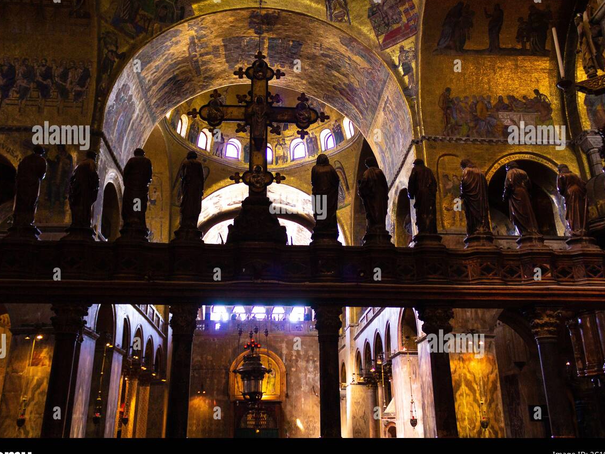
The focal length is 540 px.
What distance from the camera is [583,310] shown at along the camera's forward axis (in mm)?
6911

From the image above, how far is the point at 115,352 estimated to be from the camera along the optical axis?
16.1m

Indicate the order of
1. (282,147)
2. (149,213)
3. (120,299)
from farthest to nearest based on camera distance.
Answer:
(282,147) > (149,213) > (120,299)

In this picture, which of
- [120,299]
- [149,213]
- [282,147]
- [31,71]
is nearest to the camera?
[120,299]

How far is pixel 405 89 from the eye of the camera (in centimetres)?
1513

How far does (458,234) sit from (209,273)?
8.80 metres

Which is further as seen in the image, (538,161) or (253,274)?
(538,161)

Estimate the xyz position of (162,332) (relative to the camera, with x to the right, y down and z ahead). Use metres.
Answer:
(-6.68, 5.01, 25.38)

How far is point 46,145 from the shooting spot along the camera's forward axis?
45.5ft

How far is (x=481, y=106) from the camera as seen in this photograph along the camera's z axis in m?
14.9

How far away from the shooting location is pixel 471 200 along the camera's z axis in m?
7.15

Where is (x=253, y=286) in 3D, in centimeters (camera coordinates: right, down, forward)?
(-58, 70, 635)

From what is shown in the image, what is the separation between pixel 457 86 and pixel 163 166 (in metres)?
14.0

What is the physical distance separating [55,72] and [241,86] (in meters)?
13.4

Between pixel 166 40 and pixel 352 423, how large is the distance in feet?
57.1

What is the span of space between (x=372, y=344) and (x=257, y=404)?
11213mm

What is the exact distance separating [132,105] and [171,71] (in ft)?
6.09

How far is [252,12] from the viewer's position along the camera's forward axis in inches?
636

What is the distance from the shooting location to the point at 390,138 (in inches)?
662

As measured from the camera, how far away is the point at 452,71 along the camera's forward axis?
15071 mm

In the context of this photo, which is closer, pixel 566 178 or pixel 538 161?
pixel 566 178

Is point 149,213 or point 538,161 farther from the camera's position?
point 149,213

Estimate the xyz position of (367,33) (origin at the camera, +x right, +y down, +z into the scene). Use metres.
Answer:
(1.92, -5.68, 15.81)
